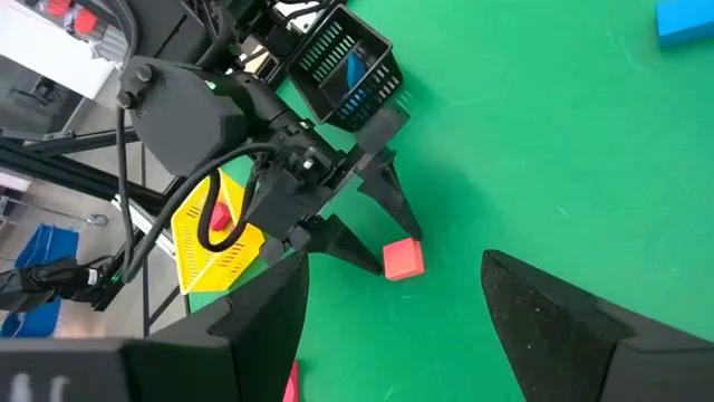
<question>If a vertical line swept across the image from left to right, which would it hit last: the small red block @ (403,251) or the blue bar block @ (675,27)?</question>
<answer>the blue bar block</answer>
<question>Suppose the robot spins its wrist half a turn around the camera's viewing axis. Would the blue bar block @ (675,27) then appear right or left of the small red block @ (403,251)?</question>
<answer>left</answer>
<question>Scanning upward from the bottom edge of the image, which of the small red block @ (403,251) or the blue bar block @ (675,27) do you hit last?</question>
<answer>the blue bar block</answer>
